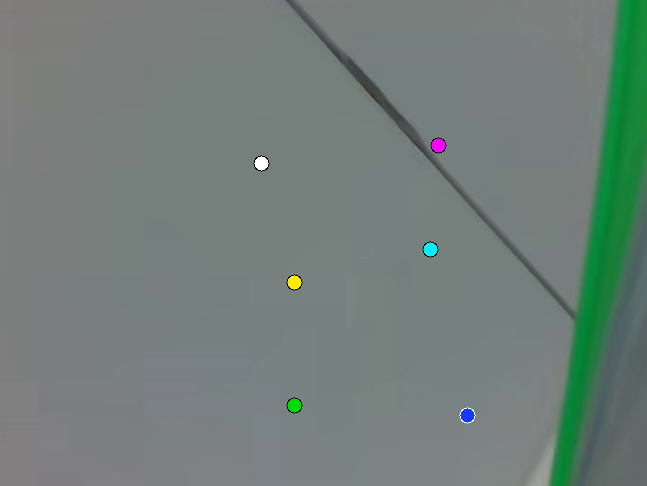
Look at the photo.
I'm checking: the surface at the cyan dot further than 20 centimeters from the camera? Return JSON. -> {"result": true}
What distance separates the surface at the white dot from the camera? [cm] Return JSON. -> {"result_cm": 35.4}
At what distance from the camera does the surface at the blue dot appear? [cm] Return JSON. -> {"result_cm": 39.6}
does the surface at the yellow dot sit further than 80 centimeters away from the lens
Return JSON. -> {"result": false}
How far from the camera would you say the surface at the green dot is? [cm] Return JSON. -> {"result_cm": 35.5}
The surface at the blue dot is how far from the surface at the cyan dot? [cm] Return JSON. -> {"result_cm": 6.6}
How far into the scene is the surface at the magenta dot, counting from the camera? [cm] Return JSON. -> {"result_cm": 39.5}
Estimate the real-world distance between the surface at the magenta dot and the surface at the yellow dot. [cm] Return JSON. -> {"result_cm": 8.4}
